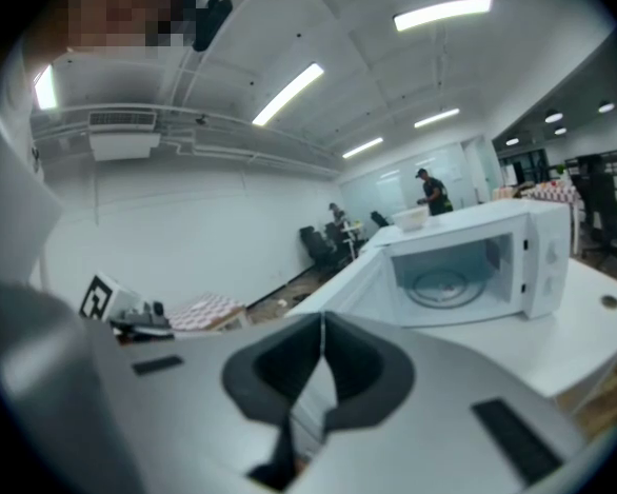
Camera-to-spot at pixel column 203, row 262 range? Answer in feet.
Approx. 8.0 feet.

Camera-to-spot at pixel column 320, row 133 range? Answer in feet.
Approx. 13.5 feet.

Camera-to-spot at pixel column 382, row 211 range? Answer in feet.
Approx. 16.2 feet.

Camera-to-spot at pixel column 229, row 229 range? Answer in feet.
Approx. 9.2 feet.

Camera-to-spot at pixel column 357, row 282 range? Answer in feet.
Approx. 0.8 feet.

